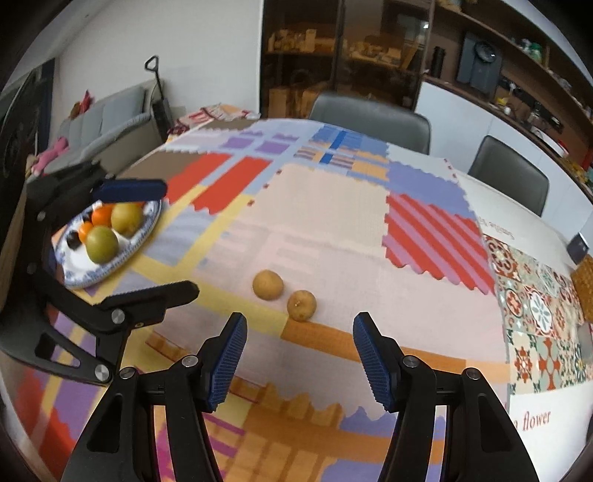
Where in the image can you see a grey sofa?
[100,122]

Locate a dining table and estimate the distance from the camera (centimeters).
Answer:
[492, 207], 39.6 centimeters

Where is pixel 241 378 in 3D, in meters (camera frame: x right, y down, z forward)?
(-0.049, 0.101, 0.164)

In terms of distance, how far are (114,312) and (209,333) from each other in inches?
4.61

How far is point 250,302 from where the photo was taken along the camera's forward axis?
212 millimetres

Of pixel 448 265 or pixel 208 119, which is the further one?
pixel 208 119

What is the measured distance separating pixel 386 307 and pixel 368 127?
0.557 metres

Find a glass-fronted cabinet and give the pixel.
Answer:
[333, 48]

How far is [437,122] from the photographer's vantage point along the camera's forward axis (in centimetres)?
78.5

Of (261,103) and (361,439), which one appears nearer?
(361,439)

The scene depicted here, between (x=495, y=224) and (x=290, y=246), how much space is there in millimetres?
436

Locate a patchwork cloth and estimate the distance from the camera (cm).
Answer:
[326, 222], 29.4 cm

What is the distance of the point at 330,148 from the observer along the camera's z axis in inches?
18.25

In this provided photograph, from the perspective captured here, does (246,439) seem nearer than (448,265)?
Yes

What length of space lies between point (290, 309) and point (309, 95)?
1310 millimetres

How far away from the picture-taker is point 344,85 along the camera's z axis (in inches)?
38.59

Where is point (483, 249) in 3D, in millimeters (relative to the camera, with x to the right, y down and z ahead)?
(304, -10, 290)

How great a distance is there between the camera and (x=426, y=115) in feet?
2.578

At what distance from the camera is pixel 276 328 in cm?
19.7

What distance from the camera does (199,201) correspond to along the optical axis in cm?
31.0

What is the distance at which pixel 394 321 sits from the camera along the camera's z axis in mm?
207
